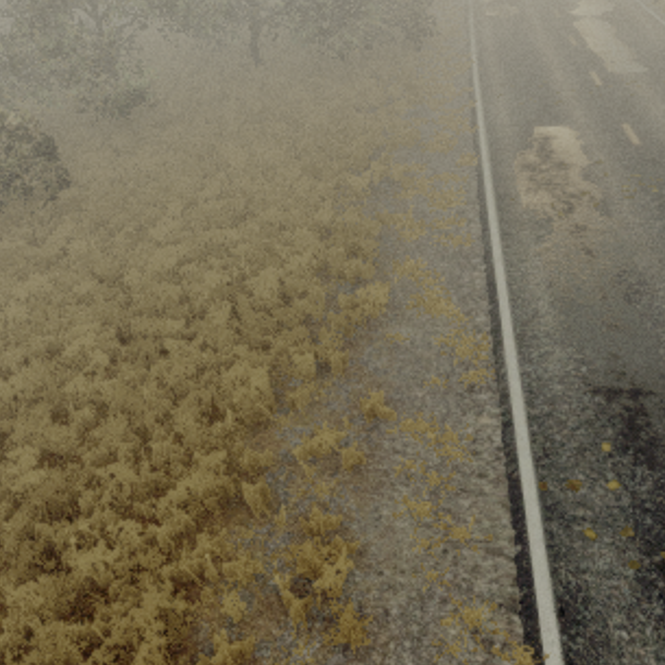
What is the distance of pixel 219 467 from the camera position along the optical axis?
10.5 meters

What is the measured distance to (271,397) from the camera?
11.6 meters

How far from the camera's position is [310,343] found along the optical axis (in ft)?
41.8

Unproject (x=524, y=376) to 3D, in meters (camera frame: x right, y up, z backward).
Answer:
(2.88, -0.57, -11.30)

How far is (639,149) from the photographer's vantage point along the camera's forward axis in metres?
17.5

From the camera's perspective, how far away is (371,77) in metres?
26.6

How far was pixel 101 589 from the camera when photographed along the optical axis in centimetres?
916

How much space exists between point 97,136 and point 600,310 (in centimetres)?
1807

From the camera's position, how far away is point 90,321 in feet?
45.3

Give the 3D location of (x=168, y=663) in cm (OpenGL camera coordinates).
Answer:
(-186, -359, -821)

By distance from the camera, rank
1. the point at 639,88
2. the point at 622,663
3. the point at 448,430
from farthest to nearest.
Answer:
the point at 639,88 → the point at 448,430 → the point at 622,663

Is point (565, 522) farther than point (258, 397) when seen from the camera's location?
No

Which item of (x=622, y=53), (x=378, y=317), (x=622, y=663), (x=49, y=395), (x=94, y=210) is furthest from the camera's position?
(x=622, y=53)

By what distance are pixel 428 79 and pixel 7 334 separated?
17.7m

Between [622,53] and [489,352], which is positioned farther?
[622,53]

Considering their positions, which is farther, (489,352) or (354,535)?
(489,352)

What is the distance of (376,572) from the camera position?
29.3 feet

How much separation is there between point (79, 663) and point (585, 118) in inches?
708

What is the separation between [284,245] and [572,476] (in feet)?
27.5

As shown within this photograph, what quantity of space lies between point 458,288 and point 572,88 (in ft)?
38.7

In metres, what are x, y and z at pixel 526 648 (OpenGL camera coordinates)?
(1.94, -3.18, -8.07)

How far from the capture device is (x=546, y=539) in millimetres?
8969

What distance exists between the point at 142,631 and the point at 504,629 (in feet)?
13.0
